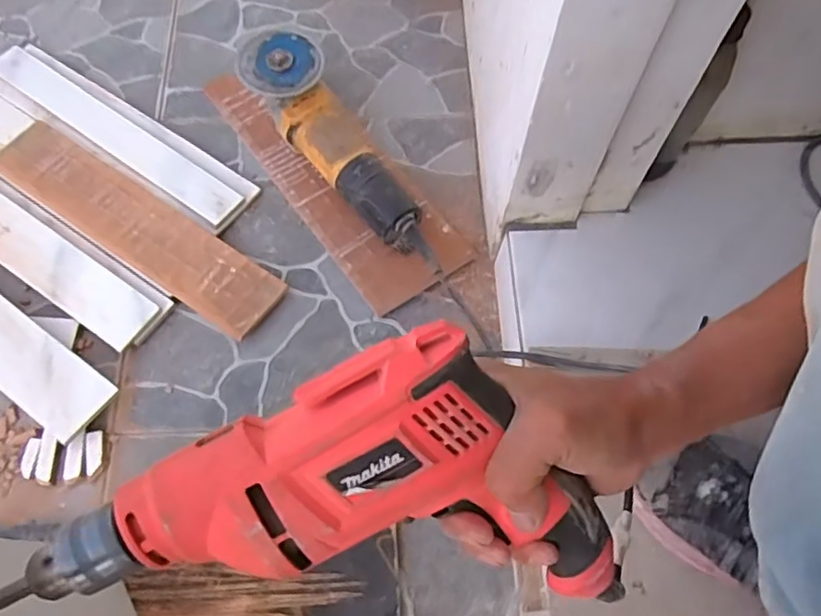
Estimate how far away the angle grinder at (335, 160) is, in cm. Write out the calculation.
Endpoints: (263, 32), (436, 275)
Real size ≈ 33.4 cm
Apparent size = √((436 − 263)² + (275 − 32)²) = 298 px
Focal length ≈ 630 px
Distance = focal length × real size ÷ apparent size = 630 × 33.4 ÷ 298 = 70.6 cm
